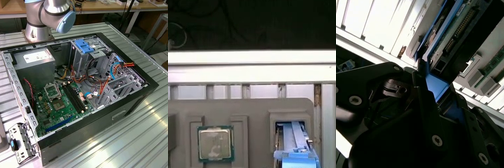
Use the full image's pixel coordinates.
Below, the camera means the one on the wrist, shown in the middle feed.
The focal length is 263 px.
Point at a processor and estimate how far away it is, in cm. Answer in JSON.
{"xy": [215, 144], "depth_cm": 27.2}
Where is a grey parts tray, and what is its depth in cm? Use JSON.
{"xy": [257, 109], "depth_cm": 28.6}
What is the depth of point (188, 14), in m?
1.13
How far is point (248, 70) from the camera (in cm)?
29.4
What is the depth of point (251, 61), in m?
0.29
